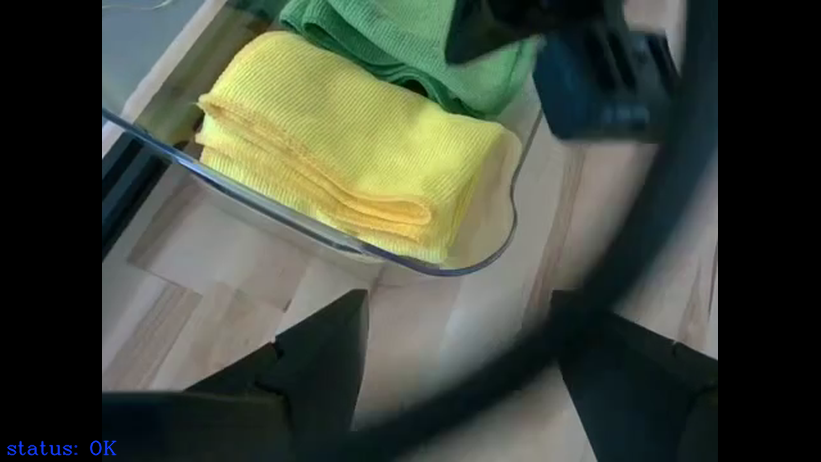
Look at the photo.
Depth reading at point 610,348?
7.6 centimeters
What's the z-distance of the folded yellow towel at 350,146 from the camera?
21.9 centimeters
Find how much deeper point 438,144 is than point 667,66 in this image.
9.2 centimeters
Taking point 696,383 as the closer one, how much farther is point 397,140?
16.9 centimeters
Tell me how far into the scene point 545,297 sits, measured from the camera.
26.3 centimeters
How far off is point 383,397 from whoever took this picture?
22.7 centimeters
